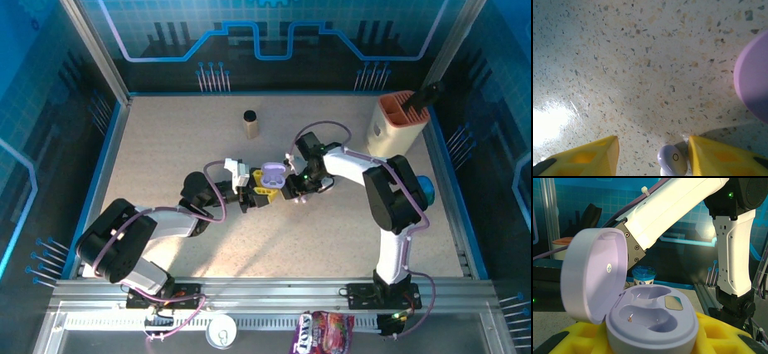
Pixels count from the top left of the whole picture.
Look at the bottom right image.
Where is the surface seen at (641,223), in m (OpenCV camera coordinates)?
(-0.013, -0.057, 0.193)

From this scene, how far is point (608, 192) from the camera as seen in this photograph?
641 millimetres

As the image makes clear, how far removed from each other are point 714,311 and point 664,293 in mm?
473

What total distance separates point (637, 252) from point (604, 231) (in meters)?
0.138

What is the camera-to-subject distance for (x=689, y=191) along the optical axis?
8.17 inches

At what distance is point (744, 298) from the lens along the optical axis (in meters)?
0.345

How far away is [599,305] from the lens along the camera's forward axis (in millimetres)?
69

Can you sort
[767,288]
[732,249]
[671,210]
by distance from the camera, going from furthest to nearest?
1. [767,288]
2. [732,249]
3. [671,210]

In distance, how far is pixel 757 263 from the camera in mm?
657

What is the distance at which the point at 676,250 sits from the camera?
0.682 meters

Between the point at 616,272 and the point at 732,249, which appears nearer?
the point at 616,272

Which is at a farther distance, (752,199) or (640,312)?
(752,199)

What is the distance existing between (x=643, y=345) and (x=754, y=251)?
770 mm

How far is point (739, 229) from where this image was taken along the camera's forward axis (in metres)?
0.268

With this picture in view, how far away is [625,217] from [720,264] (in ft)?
0.849

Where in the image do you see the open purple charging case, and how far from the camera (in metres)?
[651, 322], 0.063 metres

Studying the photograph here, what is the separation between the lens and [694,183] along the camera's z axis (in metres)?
0.206

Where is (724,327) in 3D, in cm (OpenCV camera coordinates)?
(3.5, 2.9, 6.6)
